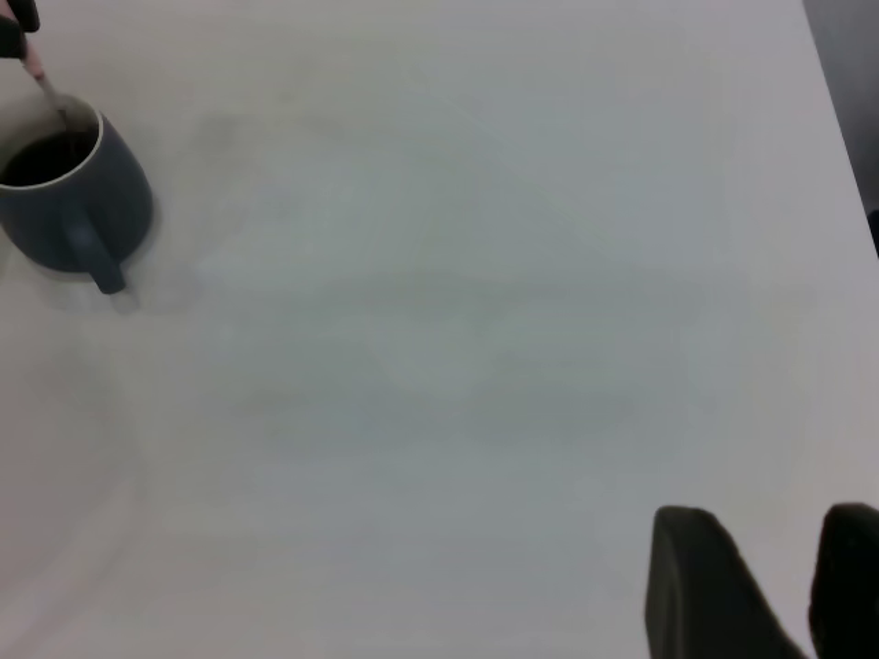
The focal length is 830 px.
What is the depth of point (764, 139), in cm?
61.4
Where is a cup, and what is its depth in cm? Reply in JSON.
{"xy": [74, 188], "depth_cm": 48.5}
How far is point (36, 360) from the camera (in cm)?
52.0
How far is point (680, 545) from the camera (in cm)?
11.0
